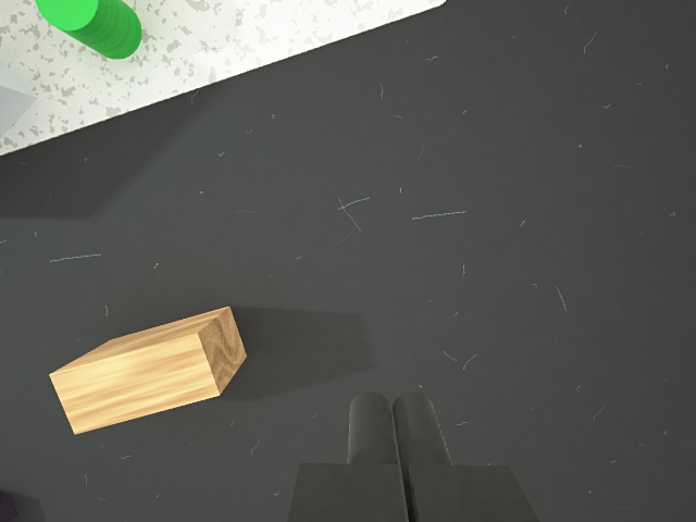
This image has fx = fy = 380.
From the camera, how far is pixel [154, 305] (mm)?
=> Approx. 286 mm.
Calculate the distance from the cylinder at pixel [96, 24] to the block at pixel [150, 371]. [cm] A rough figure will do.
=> Approx. 20 cm.
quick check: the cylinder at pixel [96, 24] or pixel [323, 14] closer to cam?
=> The cylinder at pixel [96, 24].
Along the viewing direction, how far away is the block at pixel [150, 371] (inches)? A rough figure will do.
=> Approx. 9 in.
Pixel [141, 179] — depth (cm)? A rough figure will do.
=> Approx. 27 cm.
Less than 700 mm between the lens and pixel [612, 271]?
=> Yes.
